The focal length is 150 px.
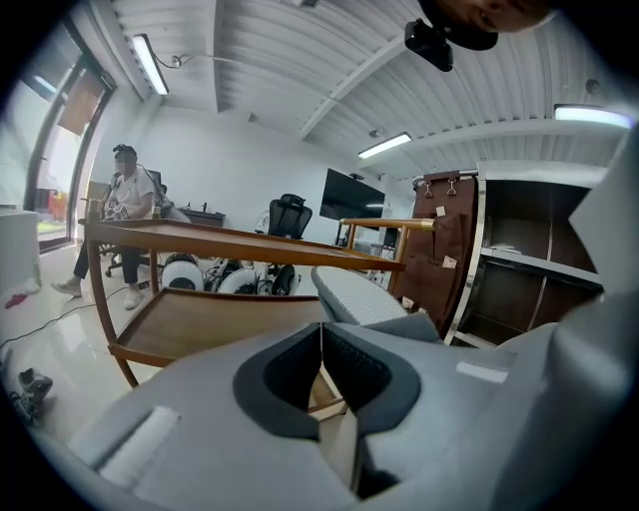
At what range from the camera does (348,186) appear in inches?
85.25

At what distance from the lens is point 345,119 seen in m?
2.158

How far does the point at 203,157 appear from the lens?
1.984 metres

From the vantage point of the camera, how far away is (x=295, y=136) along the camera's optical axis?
8.881ft

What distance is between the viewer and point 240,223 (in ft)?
8.387

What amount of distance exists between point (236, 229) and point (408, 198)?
5.292 meters

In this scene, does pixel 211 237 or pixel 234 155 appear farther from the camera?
pixel 234 155

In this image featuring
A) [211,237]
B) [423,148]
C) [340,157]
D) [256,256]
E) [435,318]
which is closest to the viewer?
[256,256]

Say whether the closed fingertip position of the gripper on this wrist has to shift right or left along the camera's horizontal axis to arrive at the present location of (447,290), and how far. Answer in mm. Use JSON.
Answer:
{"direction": "right", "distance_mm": 448}

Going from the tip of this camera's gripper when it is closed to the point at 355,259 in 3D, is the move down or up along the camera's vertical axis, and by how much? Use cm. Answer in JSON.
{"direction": "up", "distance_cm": 3.8}

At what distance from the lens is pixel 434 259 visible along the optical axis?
1.654 ft

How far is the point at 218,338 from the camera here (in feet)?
0.882

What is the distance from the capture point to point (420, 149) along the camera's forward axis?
2219 mm

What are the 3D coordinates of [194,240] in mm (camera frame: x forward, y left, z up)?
(158, 160, 15)

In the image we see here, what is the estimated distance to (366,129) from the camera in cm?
231.8

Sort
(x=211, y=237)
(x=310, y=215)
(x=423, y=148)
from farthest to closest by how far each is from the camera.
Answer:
(x=423, y=148), (x=310, y=215), (x=211, y=237)

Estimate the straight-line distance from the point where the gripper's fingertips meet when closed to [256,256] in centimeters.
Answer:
13.9

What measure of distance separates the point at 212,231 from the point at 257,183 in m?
2.644

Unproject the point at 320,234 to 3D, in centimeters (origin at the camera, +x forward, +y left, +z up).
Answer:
(342.7, -2.8, 41.2)

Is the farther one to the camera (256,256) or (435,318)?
(435,318)

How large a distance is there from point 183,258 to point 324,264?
1278 mm

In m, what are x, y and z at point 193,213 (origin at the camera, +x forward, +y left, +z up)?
(1.825, 1.897, 0.584)

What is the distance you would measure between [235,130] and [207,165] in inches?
33.92

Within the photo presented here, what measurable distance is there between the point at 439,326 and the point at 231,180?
10.457ft

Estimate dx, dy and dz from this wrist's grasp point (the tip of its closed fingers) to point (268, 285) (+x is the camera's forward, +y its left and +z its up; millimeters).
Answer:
(969, 396, -203)

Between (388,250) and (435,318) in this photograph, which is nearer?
(435,318)

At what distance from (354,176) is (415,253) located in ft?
6.863
